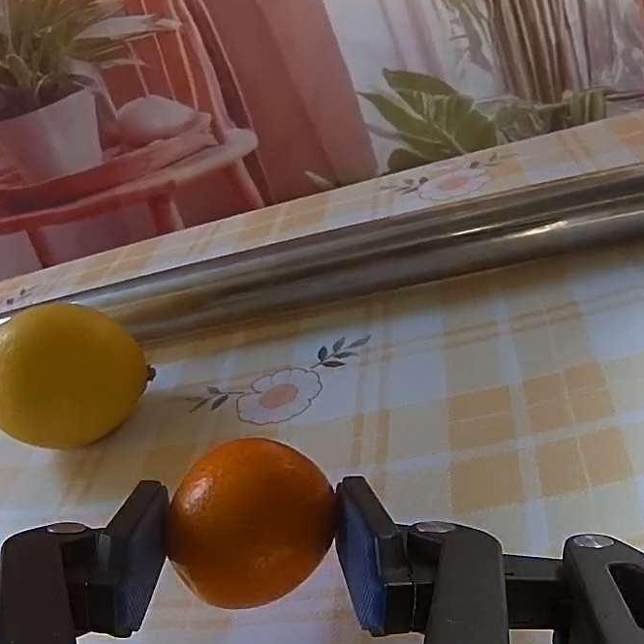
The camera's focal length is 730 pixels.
### A crop window starts centred on the image; to move it farther from the yellow lemon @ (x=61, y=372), should it slide left or right?
Right

### If an ultrasonic sensor beside the lens pinged both, which echo would return first: the small orange @ (x=255, y=511) or the yellow lemon?
The small orange

### Which of the small orange @ (x=255, y=511) or the yellow lemon would a wiper moving upward from the image's bottom border reach sooner?
The small orange

### If the small orange @ (x=255, y=511) were pushed straight away from the yellow lemon, which way would it move from the camera's view, left or right?
Right

### With pixel rows counted downward from the top edge, which has the smaller row number, the yellow lemon or the small orange @ (x=255, y=511)?
The yellow lemon

